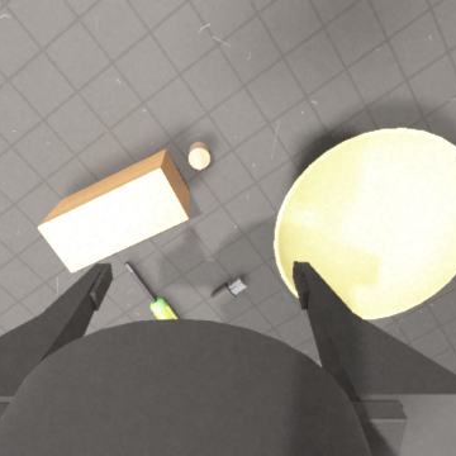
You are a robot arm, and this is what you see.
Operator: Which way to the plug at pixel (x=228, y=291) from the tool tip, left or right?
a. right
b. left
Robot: a. right
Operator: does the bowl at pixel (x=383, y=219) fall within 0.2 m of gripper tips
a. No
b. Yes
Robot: a. No
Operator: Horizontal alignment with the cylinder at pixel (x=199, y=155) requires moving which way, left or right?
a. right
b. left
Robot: b. left
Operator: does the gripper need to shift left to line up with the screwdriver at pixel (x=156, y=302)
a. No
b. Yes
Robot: b. Yes
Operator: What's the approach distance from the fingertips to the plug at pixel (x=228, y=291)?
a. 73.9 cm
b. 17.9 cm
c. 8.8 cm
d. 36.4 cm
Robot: b. 17.9 cm
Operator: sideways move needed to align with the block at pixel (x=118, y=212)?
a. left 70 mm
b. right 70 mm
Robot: a. left 70 mm
